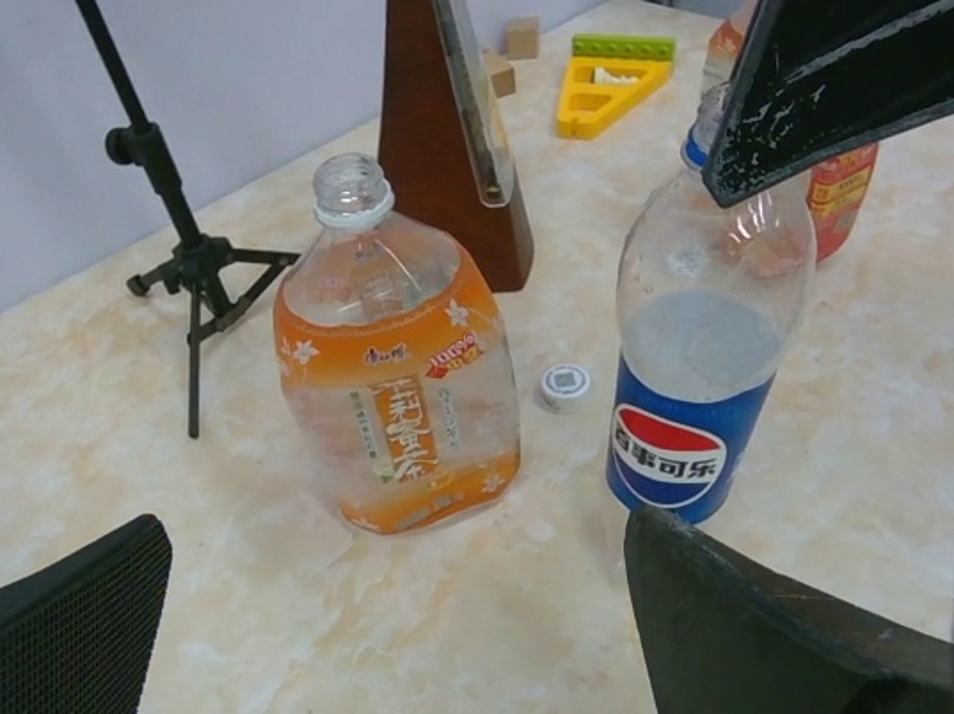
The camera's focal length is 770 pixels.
If the bottle at pixel 393,354 tows the blue label at pixel 675,439 behind it, which way is the pair heading in the image, left or right? Answer: Left.
Suppose the white cap at pixel 565,380 and the bottle at pixel 393,354 were aligned directly in front of the lens, one behind the other. Which would be hidden, the white cap at pixel 565,380 or the bottle at pixel 393,354? Answer: The white cap.
If the blue label at pixel 675,439 is dragged toward the bottle at pixel 393,354, which side of the blue label at pixel 675,439 leads, left or right? Answer: Left.
A shout from the camera bounces off each object. Which of the white cap at pixel 565,380 or the bottle at pixel 393,354 sends its echo back slower? Answer: The white cap.
